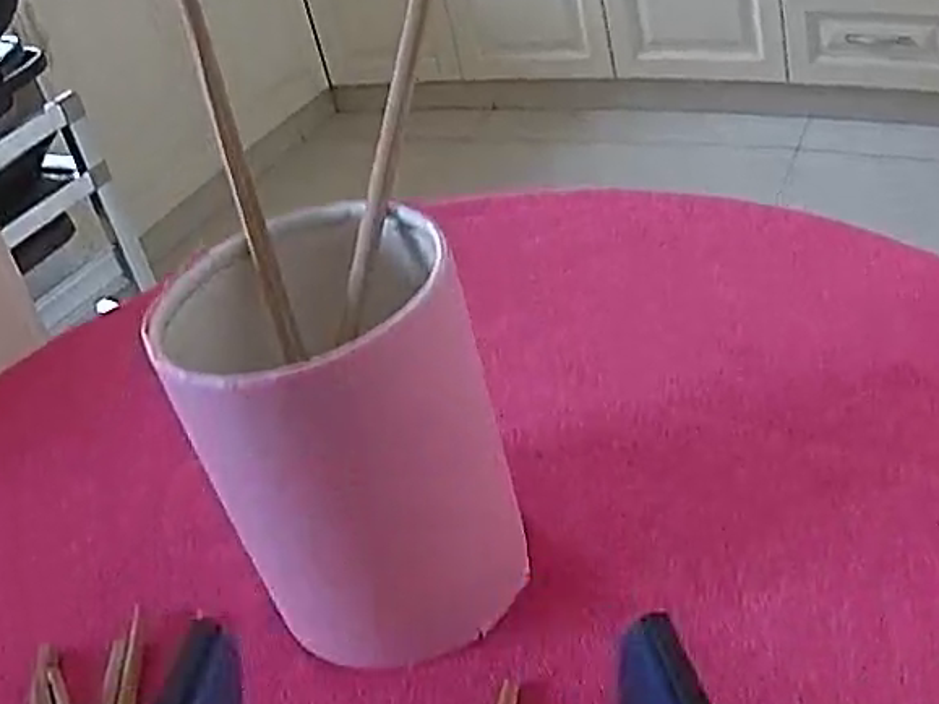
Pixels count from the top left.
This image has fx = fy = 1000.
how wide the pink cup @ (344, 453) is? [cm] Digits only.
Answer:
7.5
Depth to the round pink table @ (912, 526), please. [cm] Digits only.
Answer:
27.4
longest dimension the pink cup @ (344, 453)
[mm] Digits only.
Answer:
131
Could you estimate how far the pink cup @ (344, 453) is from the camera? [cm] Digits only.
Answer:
23.6
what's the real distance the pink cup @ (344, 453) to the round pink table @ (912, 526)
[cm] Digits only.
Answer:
17.1
